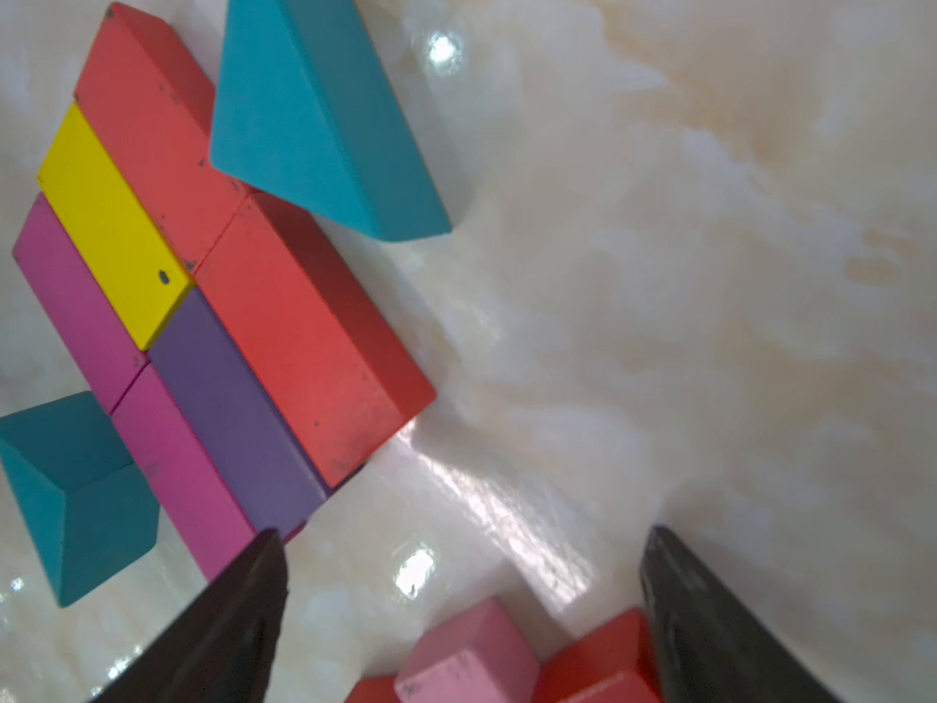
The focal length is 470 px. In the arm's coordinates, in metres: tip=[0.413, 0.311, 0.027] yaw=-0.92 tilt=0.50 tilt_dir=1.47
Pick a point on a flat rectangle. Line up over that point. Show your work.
Flat rectangle: pixel (214, 328)
Where the gripper would land: (490, 518)
Offset right in the picture ≈ -0.068 m
Offset up in the picture ≈ 0.039 m
Picture right, in the arm's axes = (cos(yaw), sin(yaw)) = (cos(-0.92), sin(-0.92)) = (0.606, -0.796)
Picture up, in the arm's axes = (-sin(yaw), cos(yaw)) = (0.796, 0.606)
Move = offset right × picture right + offset up × picture up = -0.068 × (0.606, -0.796) + 0.039 × (0.796, 0.606) = (-0.010, 0.078) m
Target = tip + move = (0.413, 0.311) + (-0.010, 0.078) = (0.403, 0.389) m
Distance to move = √((-0.010)² + 0.078²) = 0.079 m
Lined up already (within 0.02 m)? 0.079 ≥ 0.02, so no
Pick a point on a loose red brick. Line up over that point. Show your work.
Loose red brick: pixel (598, 683)
Where the gripper would land: (490, 518)
Offset right in the picture ≈ 0.026 m
Offset up in the picture ≈ -0.020 m
Picture right, in the arm's axes = (cos(yaw), sin(yaw)) = (cos(-0.92), sin(-0.92)) = (0.606, -0.796)
Picture up, in the arm's axes = (-sin(yaw), cos(yaw)) = (0.796, 0.606)
Move = offset right × picture right + offset up × picture up = 0.026 × (0.606, -0.796) + (-0.020) × (0.796, 0.606) = (0.000, -0.033) m
Target = tip + move = (0.413, 0.311) + (0.000, -0.033) = (0.413, 0.278) m
Distance to move = √(0.000² + (-0.033)²) = 0.033 m
Lined up already (within 0.02 m)? 0.033 ≥ 0.02, so no
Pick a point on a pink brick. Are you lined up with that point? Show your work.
Pink brick: pixel (469, 662)
Where the gripper would land: (490, 518)
Offset right in the picture ≈ 0.000 m
Offset up in the picture ≈ -0.024 m
Picture right, in the arm's axes = (cos(yaw), sin(yaw)) = (cos(-0.92), sin(-0.92)) = (0.606, -0.796)
Picture up, in the arm's axes = (-sin(yaw), cos(yaw)) = (0.796, 0.606)
Move = offset right × picture right + offset up × picture up = 0.000 × (0.606, -0.796) + (-0.024) × (0.796, 0.606) = (-0.019, -0.015) m
Target = tip + move = (0.413, 0.311) + (-0.019, -0.015) = (0.394, 0.296) m
Distance to move = √((-0.019)² + (-0.015)²) = 0.024 m
Lined up (within 0.02 m)? 0.024 ≥ 0.02, so no
